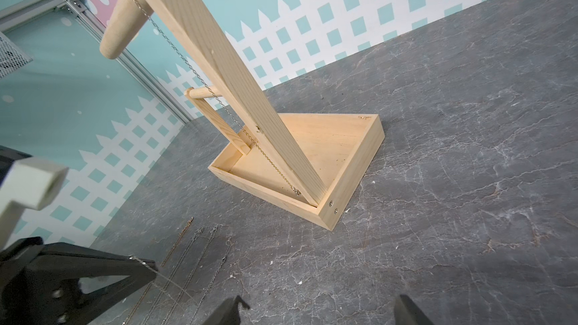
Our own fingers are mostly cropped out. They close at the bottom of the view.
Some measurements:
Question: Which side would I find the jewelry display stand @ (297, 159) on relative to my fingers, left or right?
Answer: left

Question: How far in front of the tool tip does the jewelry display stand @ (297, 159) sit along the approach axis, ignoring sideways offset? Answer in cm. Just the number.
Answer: 14

